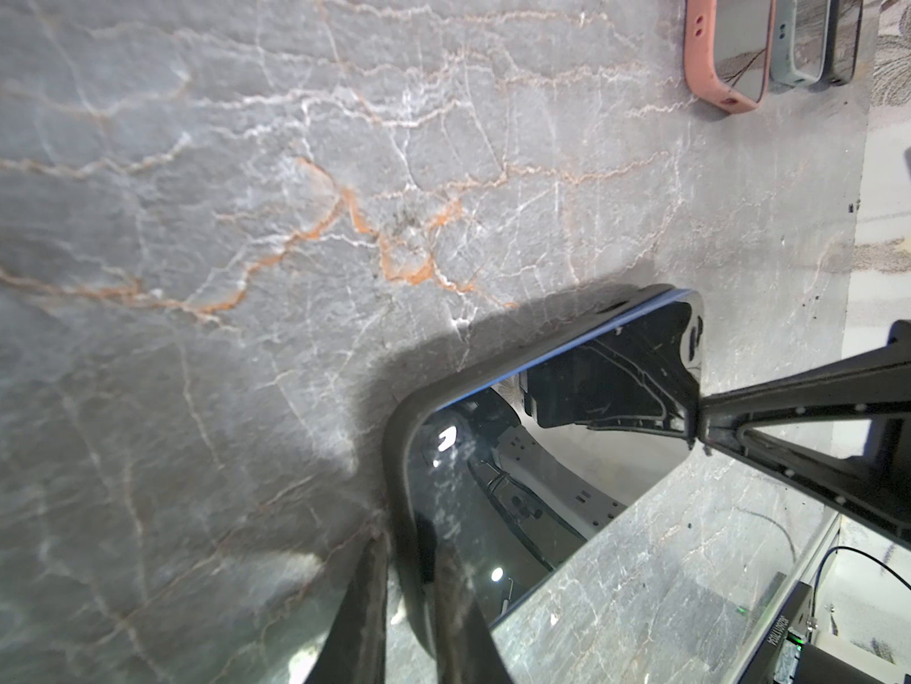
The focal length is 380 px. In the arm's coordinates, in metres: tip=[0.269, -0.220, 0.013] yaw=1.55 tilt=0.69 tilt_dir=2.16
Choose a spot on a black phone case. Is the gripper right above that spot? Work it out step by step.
Black phone case: at (396, 451)
Going straight down, the gripper lands at: (404, 557)
Gap right in the image ~ -0.001 m
Gap up in the image ~ 0.025 m
Image right, in the arm's axes = (cos(yaw), sin(yaw)) = (cos(1.55), sin(1.55)) = (0.021, 1.000)
Image up, in the arm's axes = (-sin(yaw), cos(yaw)) = (-1.000, 0.021)
Move = gap right * image right + gap up * image up = -0.001 * (0.021, 1.000) + 0.025 * (-1.000, 0.021) = (-0.025, 0.000) m
New position = tip + move = (0.269, -0.220) + (-0.025, 0.000) = (0.244, -0.220) m
Length of the move = sqrt((-0.025)**2 + 0.000**2) = 0.025 m
Lined up (within 0.02 m)? 0.025 >= 0.02, so no
